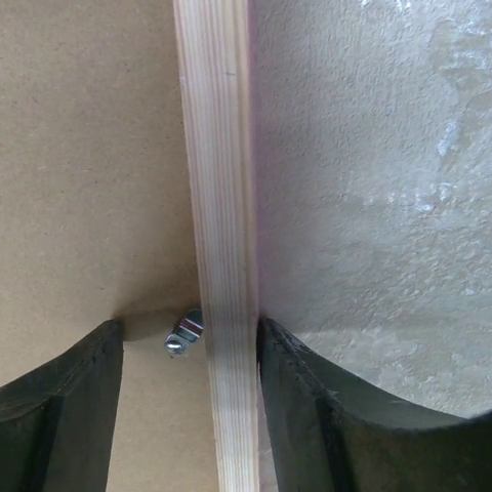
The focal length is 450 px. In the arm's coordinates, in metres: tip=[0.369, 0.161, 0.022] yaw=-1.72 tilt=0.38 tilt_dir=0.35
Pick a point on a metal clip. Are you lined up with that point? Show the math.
Metal clip: at (187, 332)
Spot straight below the gripper: (193, 322)
Error right in the picture ~ -0.002 m
Error up in the picture ~ -0.004 m
Picture right, in the arm's axes = (cos(yaw), sin(yaw)) = (cos(-1.72), sin(-1.72)) = (-0.149, -0.989)
Picture up, in the arm's axes = (-sin(yaw), cos(yaw)) = (0.989, -0.149)
Move = error right * picture right + error up * picture up = -0.002 * (-0.149, -0.989) + (-0.004) * (0.989, -0.149) = (-0.004, 0.003) m
Goal = tip + move = (0.369, 0.161) + (-0.004, 0.003) = (0.365, 0.164) m
Length of the move = sqrt((-0.004)**2 + 0.003**2) = 0.005 m
Lined up (within 0.02 m)? 0.005 < 0.02, so yes
